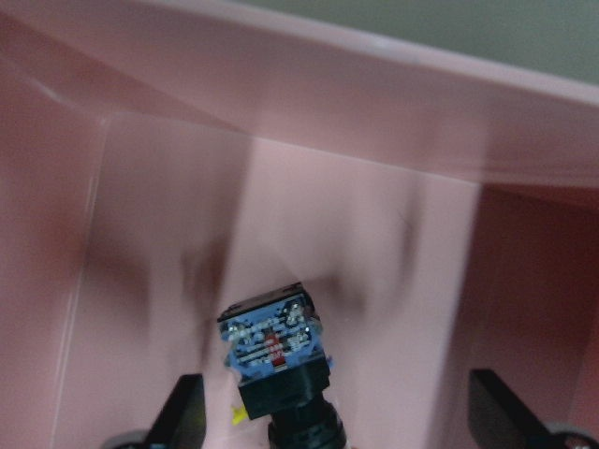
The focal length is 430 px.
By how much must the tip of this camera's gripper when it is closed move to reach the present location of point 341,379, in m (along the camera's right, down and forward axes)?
(0.005, 0.008, 0.025)

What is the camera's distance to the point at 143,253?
17.9 centimetres

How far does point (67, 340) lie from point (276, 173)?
111mm

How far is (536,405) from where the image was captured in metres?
0.188

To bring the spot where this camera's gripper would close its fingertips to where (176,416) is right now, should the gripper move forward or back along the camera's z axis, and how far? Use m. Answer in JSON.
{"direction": "back", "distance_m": 0.042}

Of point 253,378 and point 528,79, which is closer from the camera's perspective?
point 528,79

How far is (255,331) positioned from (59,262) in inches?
3.25

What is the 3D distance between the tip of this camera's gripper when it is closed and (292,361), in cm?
2.0

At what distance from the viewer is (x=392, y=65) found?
95 millimetres

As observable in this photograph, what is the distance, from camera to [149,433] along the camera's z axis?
112 millimetres

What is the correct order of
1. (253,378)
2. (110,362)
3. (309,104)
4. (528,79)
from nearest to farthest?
(528,79)
(309,104)
(253,378)
(110,362)

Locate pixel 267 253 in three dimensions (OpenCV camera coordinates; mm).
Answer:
(-14, 12, 182)

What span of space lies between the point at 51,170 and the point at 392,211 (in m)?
0.131

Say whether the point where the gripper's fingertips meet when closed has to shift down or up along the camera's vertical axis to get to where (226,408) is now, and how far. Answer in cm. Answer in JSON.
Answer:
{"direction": "down", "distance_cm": 1.9}

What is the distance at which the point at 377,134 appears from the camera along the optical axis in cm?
14.5

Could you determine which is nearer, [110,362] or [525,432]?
[525,432]

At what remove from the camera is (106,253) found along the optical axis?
0.179 m

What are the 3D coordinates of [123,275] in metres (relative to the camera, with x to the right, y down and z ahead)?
(-0.073, 0.020, 0.179)

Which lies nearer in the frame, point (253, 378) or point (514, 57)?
point (253, 378)

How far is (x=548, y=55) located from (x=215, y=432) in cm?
21.4

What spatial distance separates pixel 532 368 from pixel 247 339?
12.6 centimetres

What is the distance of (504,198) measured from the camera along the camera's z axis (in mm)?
184

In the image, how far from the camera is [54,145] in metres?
0.152

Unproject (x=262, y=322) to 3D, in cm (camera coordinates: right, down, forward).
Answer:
(-1.3, 3.4, 15.3)

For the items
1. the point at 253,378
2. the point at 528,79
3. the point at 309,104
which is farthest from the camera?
the point at 253,378

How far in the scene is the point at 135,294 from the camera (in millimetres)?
180

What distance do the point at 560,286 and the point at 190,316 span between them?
15.8cm
